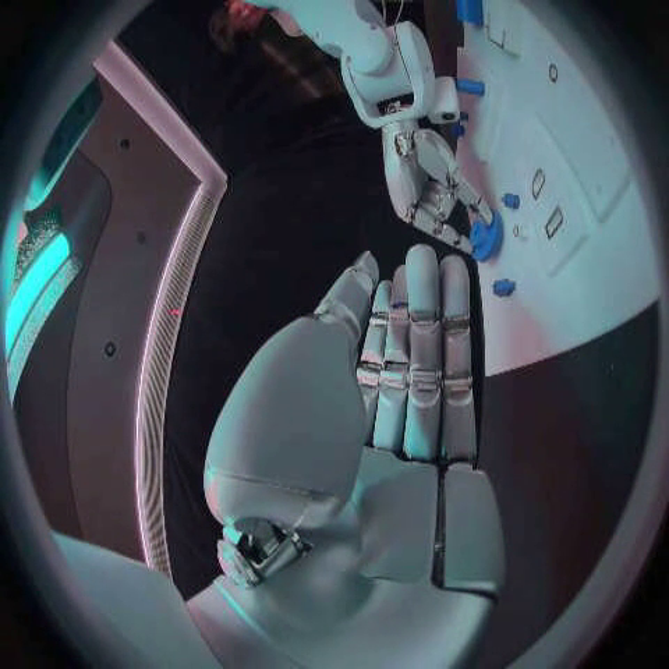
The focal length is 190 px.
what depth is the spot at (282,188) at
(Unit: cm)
Somewhere near 95.2 centimetres.
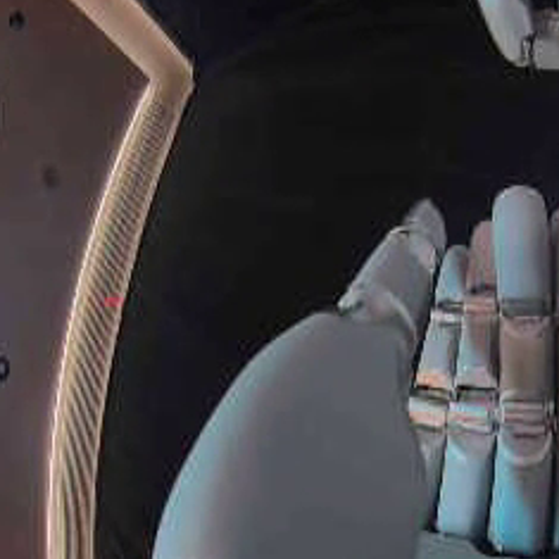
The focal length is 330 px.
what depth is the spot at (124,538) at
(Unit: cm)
Somewhere near 84.2 centimetres.
